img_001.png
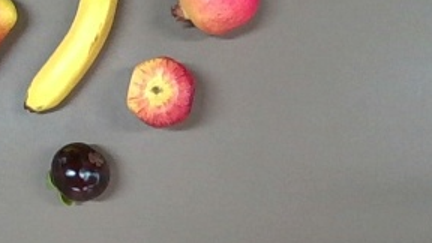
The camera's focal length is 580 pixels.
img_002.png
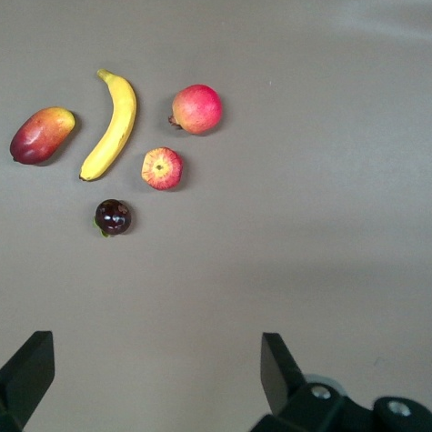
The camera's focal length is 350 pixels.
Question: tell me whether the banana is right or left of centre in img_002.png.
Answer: left

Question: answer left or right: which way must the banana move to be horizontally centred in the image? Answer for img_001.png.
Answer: right

